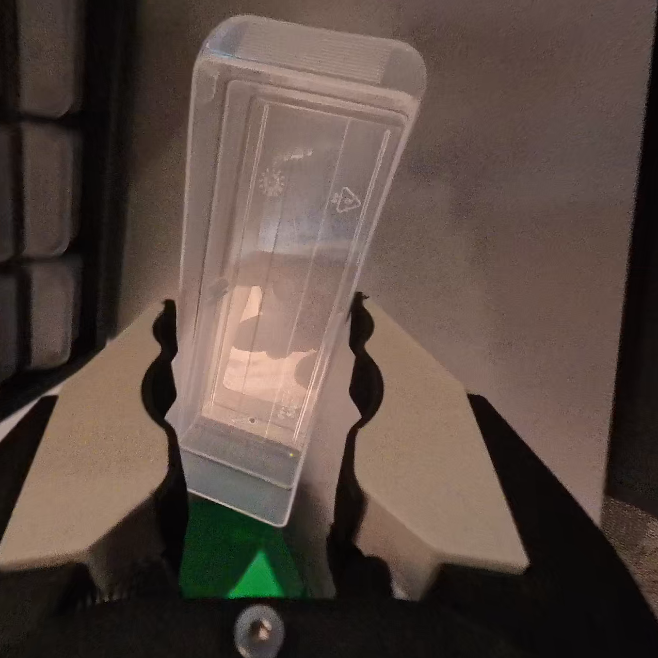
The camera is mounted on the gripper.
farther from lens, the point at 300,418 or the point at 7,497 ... point at 300,418
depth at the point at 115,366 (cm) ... 9
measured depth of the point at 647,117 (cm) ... 19
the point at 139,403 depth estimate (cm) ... 8
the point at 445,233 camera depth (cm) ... 21
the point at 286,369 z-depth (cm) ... 16
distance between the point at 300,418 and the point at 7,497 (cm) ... 11
